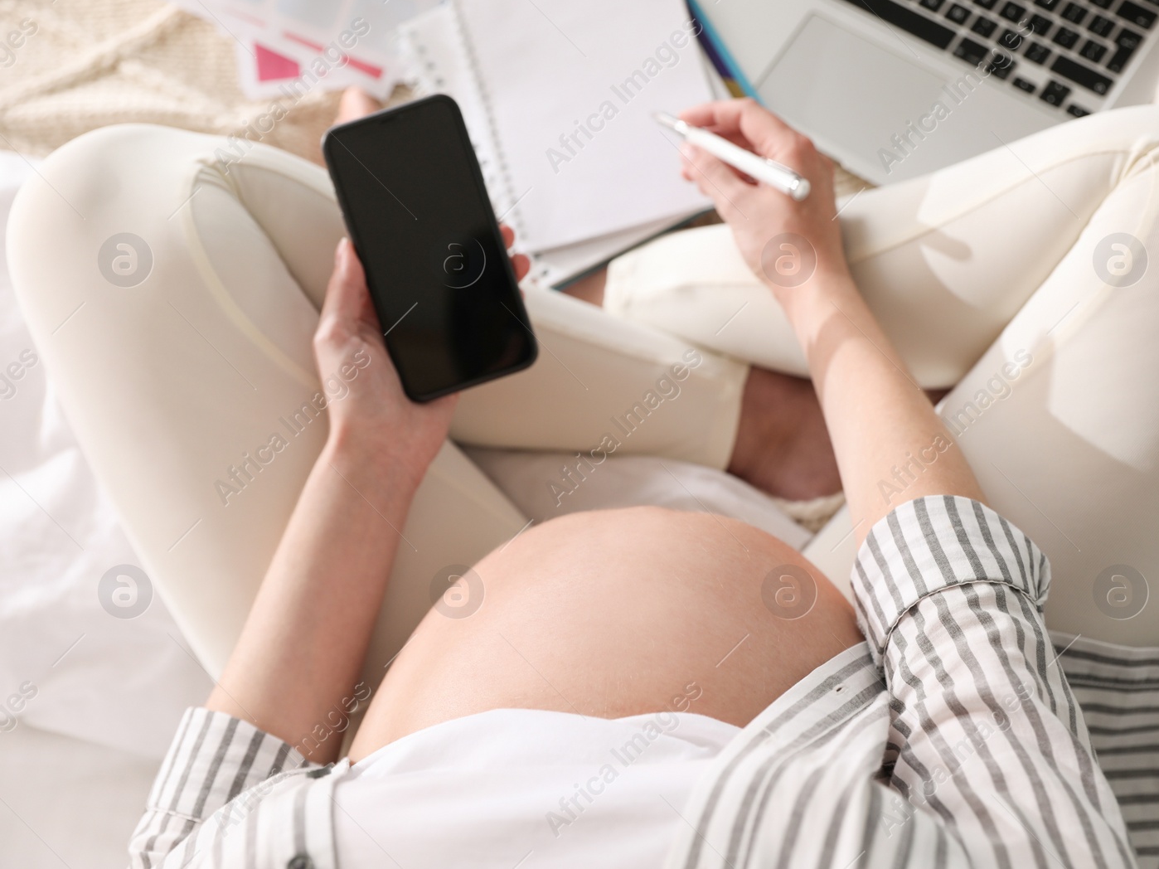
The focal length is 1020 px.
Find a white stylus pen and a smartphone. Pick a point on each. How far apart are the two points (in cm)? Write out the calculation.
White stylus pen: at (740, 158), depth ≈ 57.0 cm
Smartphone: at (430, 249), depth ≈ 53.7 cm
Offset across the image ≈ 17.7 cm
Depth offset = 57.0 - 53.7 = 3.3 cm
Total distance = √(offset across the image² + depth offset²) = √(17.7² + 3.3²) = 18.0 cm
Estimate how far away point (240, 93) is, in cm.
76.0
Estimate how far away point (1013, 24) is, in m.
0.658
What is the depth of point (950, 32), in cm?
66.7
